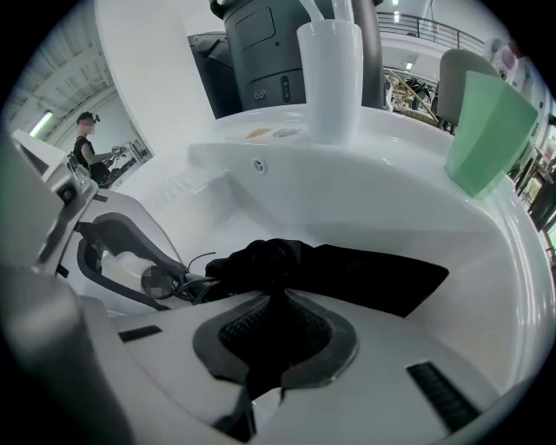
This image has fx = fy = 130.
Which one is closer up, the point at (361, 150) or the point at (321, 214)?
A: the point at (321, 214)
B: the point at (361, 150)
B
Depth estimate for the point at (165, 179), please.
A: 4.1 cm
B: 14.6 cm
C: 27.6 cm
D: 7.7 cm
C
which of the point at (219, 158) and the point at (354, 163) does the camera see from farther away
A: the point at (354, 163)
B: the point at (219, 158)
B
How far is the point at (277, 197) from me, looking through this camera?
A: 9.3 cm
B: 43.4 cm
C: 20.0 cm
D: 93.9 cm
C
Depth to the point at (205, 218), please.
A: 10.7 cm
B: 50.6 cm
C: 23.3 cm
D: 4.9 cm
C
